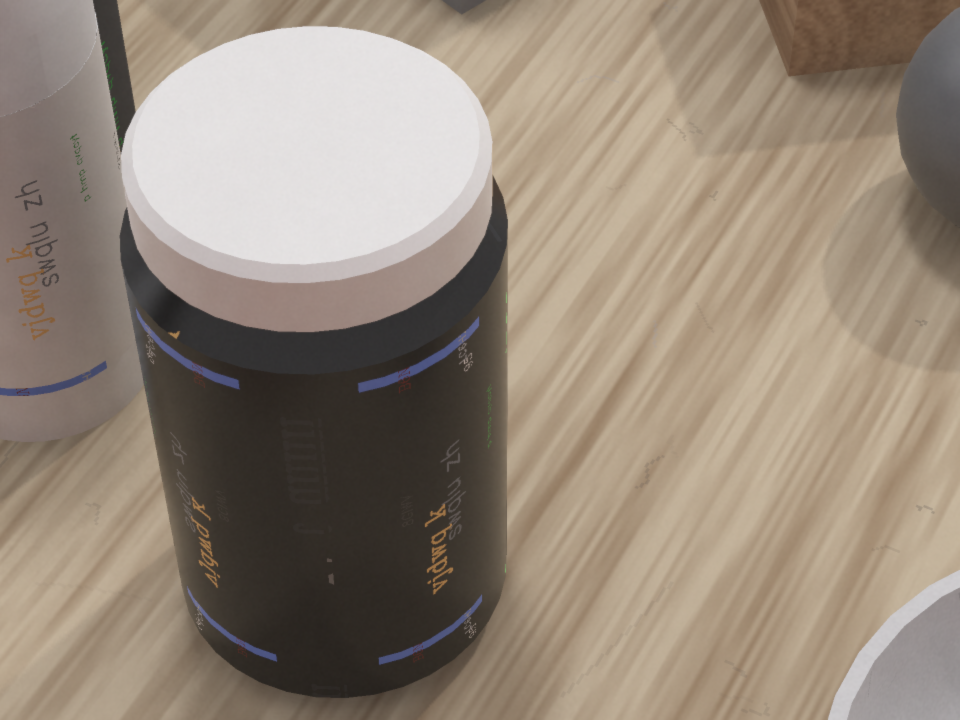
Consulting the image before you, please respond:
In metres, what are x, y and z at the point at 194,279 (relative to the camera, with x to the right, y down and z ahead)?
(-0.044, -0.012, 0.336)

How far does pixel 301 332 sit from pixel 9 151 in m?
0.09

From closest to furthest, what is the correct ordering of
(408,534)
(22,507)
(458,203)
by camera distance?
(458,203)
(408,534)
(22,507)

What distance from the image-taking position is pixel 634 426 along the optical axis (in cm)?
46.2

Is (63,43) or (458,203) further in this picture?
(63,43)

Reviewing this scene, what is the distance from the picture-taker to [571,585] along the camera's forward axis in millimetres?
435

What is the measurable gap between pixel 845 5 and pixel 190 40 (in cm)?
16.1

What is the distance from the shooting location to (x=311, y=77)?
1.172 ft

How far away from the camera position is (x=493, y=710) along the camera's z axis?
41.6 cm

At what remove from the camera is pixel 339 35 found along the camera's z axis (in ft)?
1.19

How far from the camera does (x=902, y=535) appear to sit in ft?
1.45

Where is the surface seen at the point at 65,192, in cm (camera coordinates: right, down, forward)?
(-7.9, -3.2, 41.5)

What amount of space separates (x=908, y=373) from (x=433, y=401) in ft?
0.50

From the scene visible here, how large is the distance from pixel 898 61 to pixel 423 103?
21.8cm

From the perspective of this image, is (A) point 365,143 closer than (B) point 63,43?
Yes

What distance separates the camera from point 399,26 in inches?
21.58

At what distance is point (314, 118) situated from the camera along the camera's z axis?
351mm

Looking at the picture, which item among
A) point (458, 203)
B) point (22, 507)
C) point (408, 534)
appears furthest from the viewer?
point (22, 507)

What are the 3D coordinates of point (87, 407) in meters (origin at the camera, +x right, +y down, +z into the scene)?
(-0.082, 0.010, 0.458)

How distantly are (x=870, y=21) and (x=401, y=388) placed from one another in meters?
0.22

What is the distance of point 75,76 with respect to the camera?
0.40 m

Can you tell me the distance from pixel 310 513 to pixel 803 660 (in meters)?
0.11
